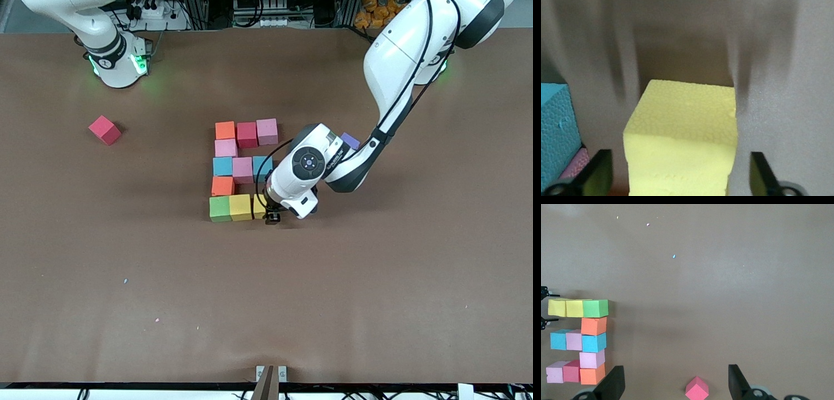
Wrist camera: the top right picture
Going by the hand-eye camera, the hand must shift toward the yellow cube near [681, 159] up.
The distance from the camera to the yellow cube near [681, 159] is 129 millimetres.
